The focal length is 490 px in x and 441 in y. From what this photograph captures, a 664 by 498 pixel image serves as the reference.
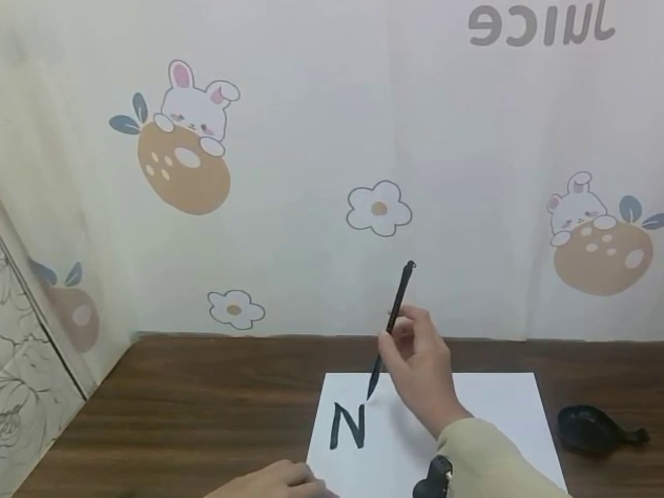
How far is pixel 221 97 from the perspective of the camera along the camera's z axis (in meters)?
0.574

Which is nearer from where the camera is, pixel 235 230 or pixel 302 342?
pixel 235 230

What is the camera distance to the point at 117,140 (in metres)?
0.665

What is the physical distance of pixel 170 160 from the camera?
25.49 inches

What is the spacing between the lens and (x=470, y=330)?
0.706 metres

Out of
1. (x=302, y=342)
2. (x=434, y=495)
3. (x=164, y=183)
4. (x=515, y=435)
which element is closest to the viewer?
(x=434, y=495)

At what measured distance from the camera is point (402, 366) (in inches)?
20.46

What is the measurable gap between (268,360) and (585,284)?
483 mm

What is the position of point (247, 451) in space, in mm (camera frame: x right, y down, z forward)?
(-99, 269, 605)

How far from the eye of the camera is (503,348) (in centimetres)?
71.4

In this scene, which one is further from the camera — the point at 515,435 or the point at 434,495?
the point at 515,435

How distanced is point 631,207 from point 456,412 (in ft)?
1.179

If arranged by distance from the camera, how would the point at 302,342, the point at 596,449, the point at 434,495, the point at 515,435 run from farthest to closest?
the point at 515,435, the point at 302,342, the point at 596,449, the point at 434,495

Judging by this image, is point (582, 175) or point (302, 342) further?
point (302, 342)

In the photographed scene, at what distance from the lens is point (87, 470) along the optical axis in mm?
609

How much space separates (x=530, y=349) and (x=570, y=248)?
18.3cm

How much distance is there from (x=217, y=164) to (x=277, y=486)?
1.329ft

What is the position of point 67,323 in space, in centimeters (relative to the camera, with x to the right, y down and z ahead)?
(-32.5, 10.4, 67.2)

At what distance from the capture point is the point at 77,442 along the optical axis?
2.141ft

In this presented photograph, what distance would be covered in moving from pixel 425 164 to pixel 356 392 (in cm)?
34.8

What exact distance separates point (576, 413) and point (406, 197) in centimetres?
37.0

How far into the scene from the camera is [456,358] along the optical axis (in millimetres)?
731

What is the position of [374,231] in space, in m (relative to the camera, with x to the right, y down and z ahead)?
(0.058, -0.027, 0.660)
